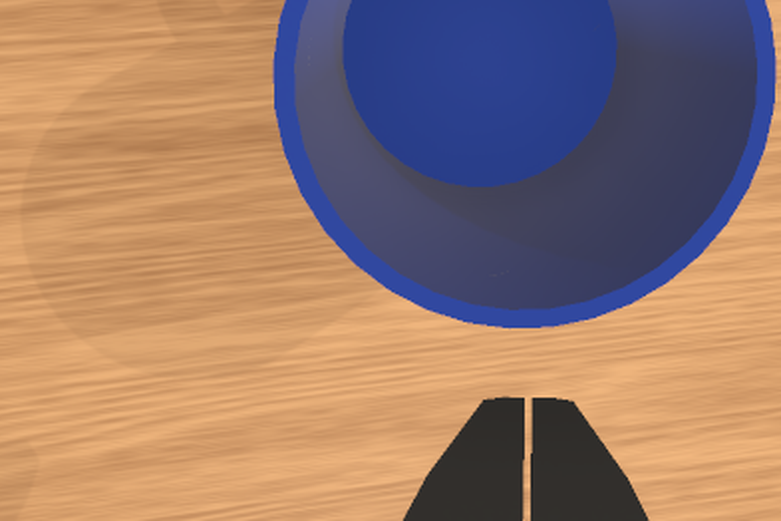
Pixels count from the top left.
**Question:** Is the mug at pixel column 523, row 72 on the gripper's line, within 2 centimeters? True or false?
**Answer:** false

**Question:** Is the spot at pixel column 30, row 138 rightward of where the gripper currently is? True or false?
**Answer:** false

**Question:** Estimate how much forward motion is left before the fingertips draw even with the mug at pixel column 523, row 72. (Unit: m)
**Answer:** 0.150 meters

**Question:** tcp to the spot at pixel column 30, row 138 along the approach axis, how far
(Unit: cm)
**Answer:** 13.3 centimeters

